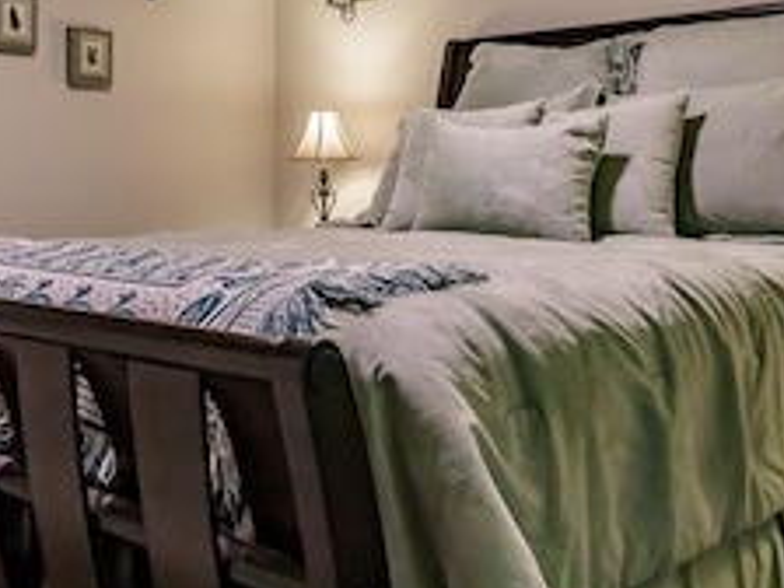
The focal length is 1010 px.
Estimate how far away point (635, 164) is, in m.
2.45
